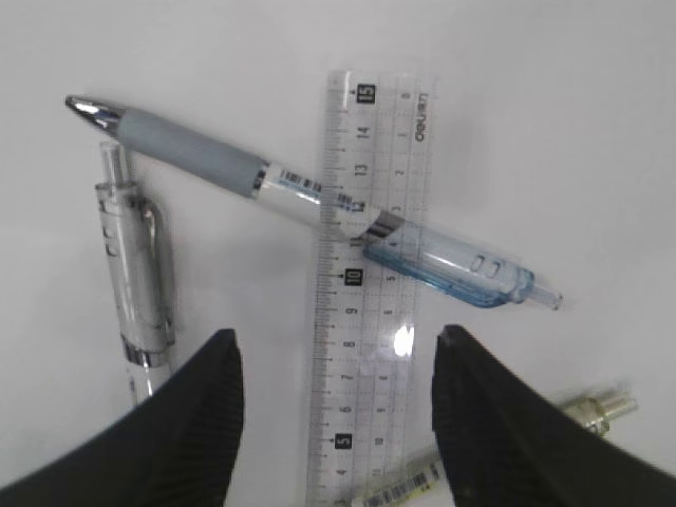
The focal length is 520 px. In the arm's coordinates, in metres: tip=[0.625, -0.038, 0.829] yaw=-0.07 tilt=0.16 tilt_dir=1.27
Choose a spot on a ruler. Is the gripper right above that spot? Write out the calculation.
Ruler: at (371, 285)
Where the gripper would land: (328, 286)
Gap right in the picture ≈ 0.013 m
Gap up in the picture ≈ 0.000 m
Picture right, in the arm's axes = (cos(yaw), sin(yaw)) = (cos(-0.07), sin(-0.07)) = (0.998, -0.070)
Picture up, in the arm's axes = (-sin(yaw), cos(yaw)) = (0.070, 0.998)
Move = gap right × picture right + gap up × picture up = 0.013 × (0.998, -0.070) + 0.000 × (0.070, 0.998) = (0.013, -0.001) m
Target = tip + move = (0.625, -0.038) + (0.013, -0.001) = (0.638, -0.039) m
Distance to move = √(0.013² + (-0.001)²) = 0.013 m
Lined up (within 0.02 m)? 0.013 < 0.02, so yes
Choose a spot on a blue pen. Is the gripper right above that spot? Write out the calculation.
Blue pen: at (317, 200)
Where the gripper would land: (328, 286)
Gap right in the picture ≈ -0.003 m
Gap up in the picture ≈ 0.027 m
Picture right, in the arm's axes = (cos(yaw), sin(yaw)) = (cos(-0.07), sin(-0.07)) = (0.998, -0.070)
Picture up, in the arm's axes = (-sin(yaw), cos(yaw)) = (0.070, 0.998)
Move = gap right × picture right + gap up × picture up = -0.003 × (0.998, -0.070) + 0.027 × (0.070, 0.998) = (-0.001, 0.027) m
Target = tip + move = (0.625, -0.038) + (-0.001, 0.027) = (0.624, -0.011) m
Distance to move = √((-0.001)² + 0.027²) = 0.027 m
Lined up (within 0.02 m)? 0.027 ≥ 0.02, so no
